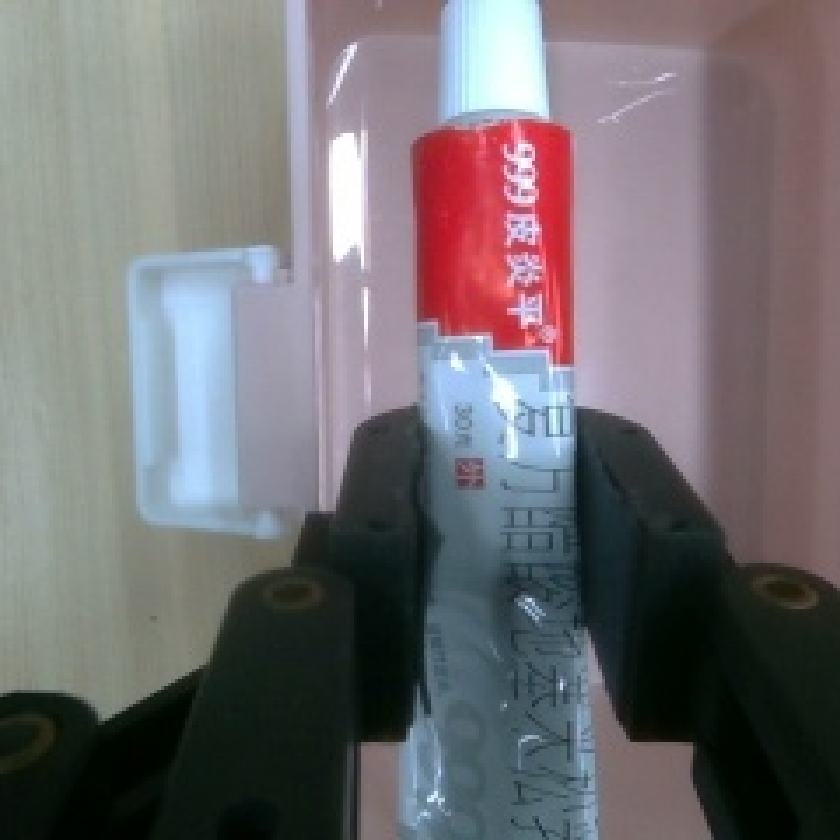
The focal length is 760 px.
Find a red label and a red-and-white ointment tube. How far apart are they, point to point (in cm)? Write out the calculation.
Red label: at (491, 166), depth ≈ 7.7 cm
Red-and-white ointment tube: at (495, 761), depth ≈ 8.3 cm
Difference in the image plane ≈ 6.3 cm
Depth difference = 8.3 − 7.7 = 0.6 cm
Total distance = √(difference in the image plane² + depth difference²) = √(6.3² + 0.6²) = 6.3 cm
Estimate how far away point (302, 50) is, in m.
0.10
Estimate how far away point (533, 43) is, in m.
0.08
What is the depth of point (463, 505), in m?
0.08
